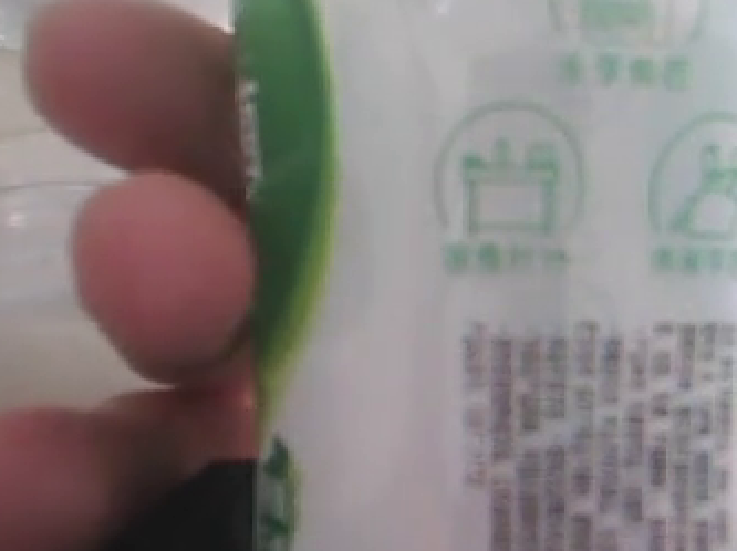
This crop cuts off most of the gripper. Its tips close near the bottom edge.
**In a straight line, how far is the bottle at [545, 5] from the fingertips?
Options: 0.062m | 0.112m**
0.062m

